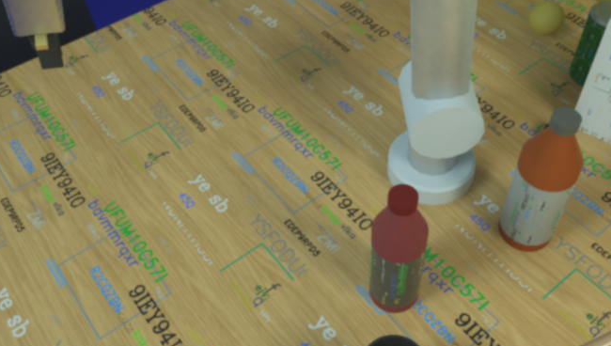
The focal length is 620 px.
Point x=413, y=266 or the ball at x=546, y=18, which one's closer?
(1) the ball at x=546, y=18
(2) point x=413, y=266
(2)
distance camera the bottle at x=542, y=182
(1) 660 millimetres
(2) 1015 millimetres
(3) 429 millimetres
(1)
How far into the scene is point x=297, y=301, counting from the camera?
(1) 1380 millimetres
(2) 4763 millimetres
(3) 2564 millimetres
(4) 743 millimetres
(4)
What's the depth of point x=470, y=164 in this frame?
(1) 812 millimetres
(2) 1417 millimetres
(1)
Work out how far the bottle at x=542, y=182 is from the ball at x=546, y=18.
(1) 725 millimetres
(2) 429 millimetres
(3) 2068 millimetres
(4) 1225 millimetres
(2)
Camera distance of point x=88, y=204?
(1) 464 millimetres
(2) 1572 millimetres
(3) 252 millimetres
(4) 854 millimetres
(4)
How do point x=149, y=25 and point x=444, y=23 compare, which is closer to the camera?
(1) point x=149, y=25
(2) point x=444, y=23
(2)
